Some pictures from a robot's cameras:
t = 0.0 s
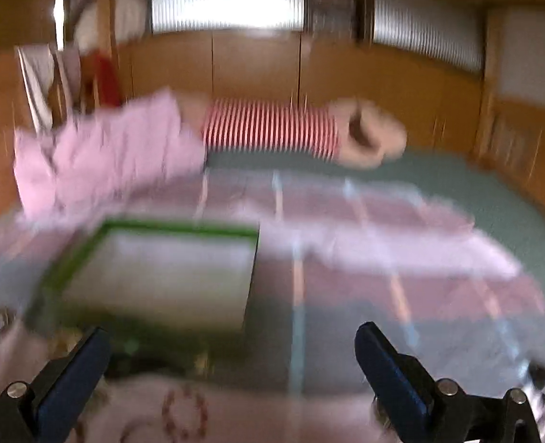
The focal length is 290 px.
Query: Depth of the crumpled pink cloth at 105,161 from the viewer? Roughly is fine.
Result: Approx. 64 centimeters
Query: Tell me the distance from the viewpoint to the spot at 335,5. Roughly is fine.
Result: Approx. 122 centimeters
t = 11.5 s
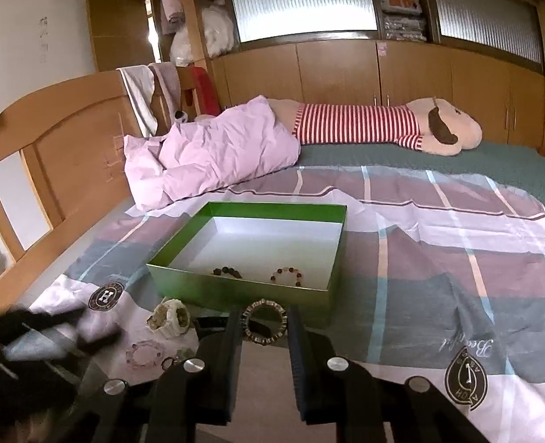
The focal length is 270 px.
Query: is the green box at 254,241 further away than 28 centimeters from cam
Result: Yep
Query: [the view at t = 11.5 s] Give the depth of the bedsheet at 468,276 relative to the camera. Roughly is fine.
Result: Approx. 34 centimeters
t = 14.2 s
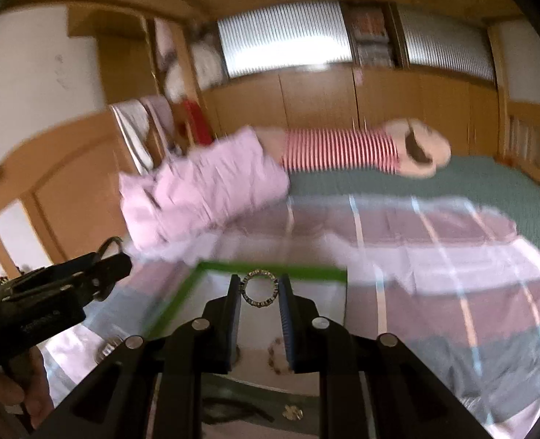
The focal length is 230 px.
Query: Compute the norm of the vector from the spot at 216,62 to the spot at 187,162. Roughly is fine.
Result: Approx. 76 centimeters
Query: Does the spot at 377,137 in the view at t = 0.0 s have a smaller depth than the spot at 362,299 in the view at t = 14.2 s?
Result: Nope
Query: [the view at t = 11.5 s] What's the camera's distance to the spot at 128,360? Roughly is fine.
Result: Approx. 30 centimeters
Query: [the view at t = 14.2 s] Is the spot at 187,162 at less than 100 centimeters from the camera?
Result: Yep
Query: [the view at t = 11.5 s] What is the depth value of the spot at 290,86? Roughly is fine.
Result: Approx. 122 centimeters
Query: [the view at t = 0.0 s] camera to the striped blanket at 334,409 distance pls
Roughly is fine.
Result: Approx. 27 centimeters
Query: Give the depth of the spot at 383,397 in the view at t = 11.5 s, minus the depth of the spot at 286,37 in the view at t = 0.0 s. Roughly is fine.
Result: -105 centimeters
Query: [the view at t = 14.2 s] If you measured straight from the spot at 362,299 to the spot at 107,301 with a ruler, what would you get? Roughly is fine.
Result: Approx. 57 centimeters
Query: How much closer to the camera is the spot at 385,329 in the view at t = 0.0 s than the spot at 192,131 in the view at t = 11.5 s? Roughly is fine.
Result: 43 centimeters
